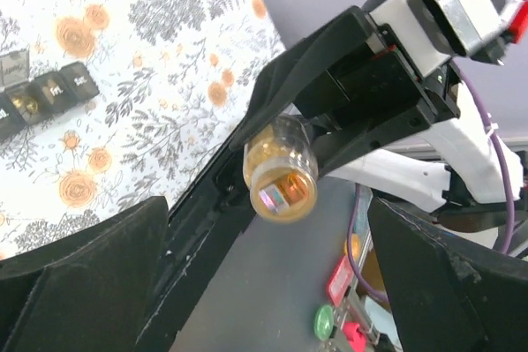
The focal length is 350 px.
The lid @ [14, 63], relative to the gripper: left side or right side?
Left, as far as I can tell.
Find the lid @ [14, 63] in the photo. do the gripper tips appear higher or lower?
The gripper tips are lower in the photo.
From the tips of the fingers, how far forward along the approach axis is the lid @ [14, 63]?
Still 0.179 m.
